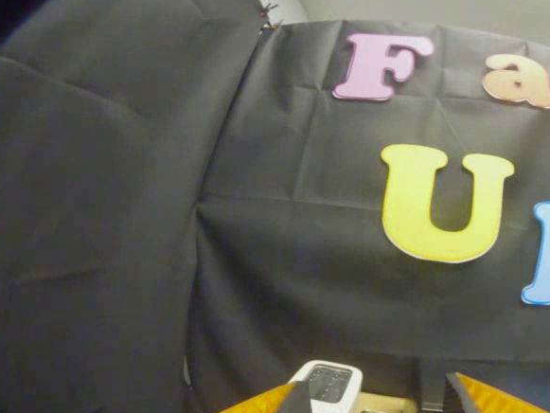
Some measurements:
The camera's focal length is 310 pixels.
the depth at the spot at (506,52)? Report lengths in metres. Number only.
0.671
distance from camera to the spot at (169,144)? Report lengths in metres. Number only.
0.742
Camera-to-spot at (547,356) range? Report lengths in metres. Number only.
0.448
